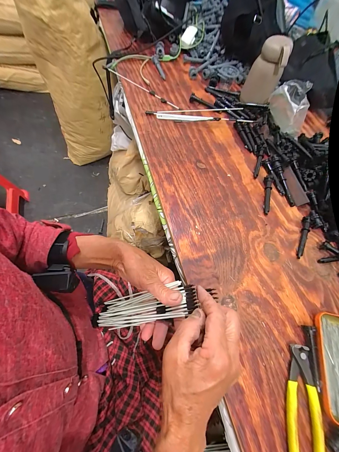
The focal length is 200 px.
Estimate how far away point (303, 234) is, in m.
0.390
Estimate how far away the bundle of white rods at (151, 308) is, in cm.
33.8
